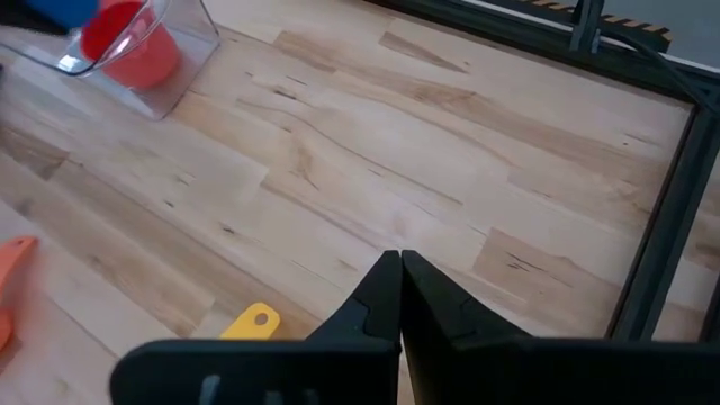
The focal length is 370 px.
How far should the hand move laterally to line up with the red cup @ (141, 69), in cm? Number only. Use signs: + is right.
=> -25.1
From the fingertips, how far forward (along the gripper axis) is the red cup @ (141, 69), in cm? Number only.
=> 31.9
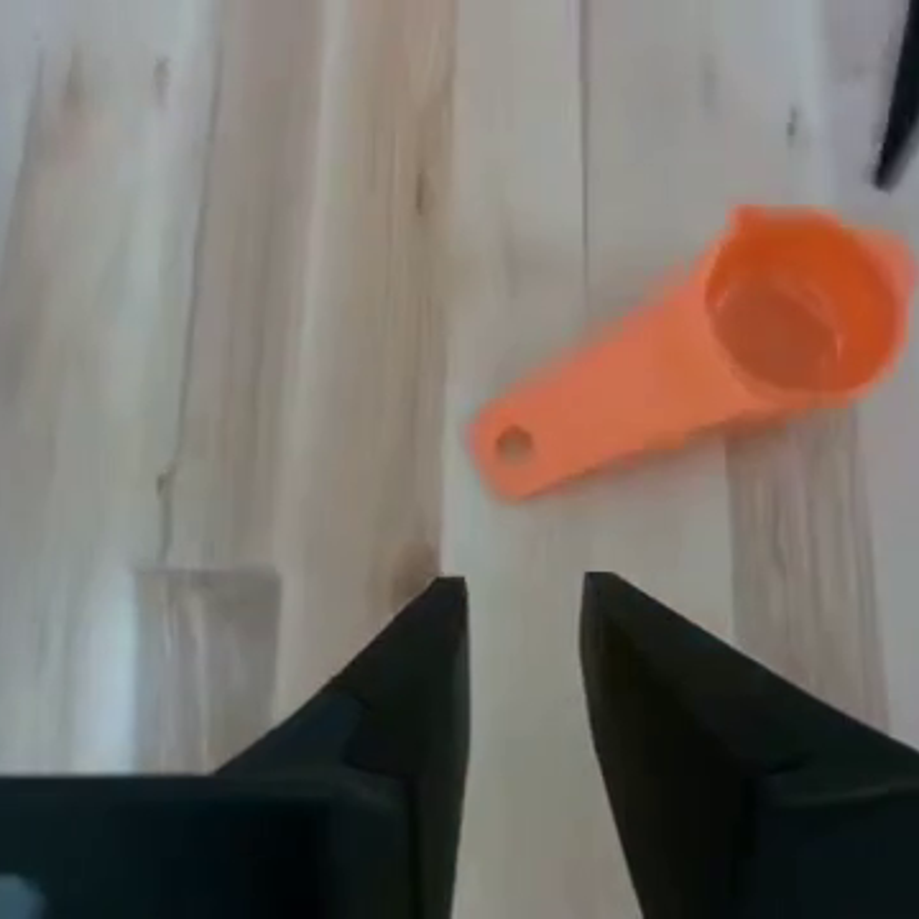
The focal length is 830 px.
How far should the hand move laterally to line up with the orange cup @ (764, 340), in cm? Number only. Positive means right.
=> 8.5
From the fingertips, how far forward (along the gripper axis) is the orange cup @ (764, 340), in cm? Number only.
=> 15.0
